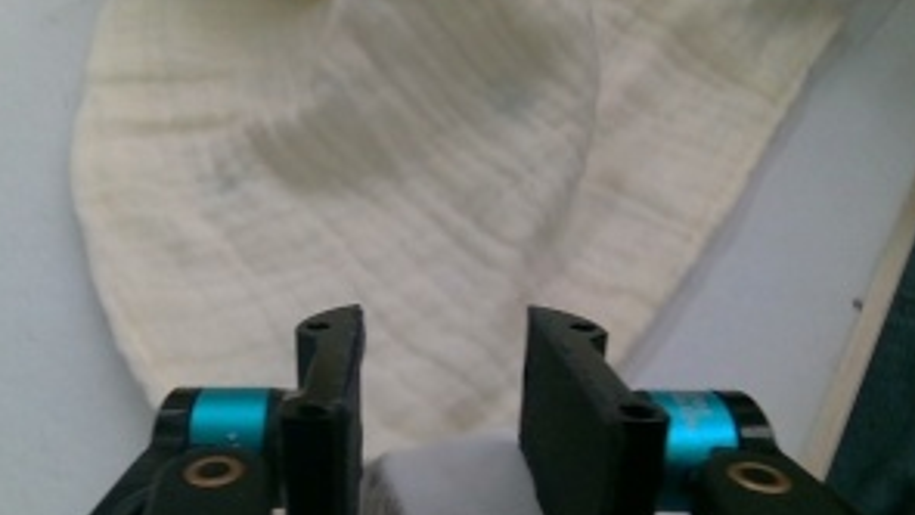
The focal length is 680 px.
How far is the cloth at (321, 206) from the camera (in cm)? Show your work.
Actual size ≈ 18.8 cm
Edge pixels: (79, 206), (730, 206)
Apparent size = 730 - 79 = 651 px
Depth = focal length * actual size / apparent size = 680 * 18.8 / 651 = 19.6 cm
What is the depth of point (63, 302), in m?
0.169
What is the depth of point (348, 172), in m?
0.193
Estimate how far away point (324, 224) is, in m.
0.187
